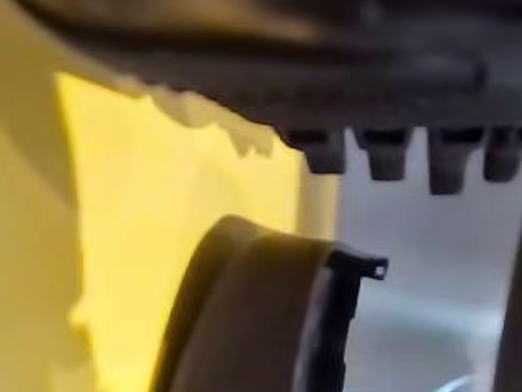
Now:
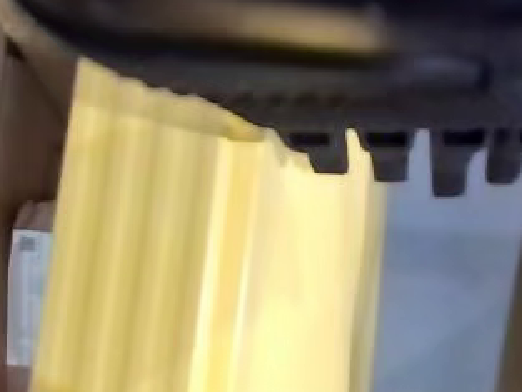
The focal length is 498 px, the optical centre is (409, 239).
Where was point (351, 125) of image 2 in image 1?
on the gripper
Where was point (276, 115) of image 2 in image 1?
on the gripper
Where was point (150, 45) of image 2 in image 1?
on the gripper
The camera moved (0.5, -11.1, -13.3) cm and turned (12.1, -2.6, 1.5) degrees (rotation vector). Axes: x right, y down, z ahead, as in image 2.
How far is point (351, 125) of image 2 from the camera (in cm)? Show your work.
In image 1: it moves with the camera, so can't triangulate
Depth by eye ≈ 8.1 cm
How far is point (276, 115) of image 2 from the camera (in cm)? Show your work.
In image 1: it moves with the camera, so can't triangulate
Depth by eye ≈ 7.6 cm
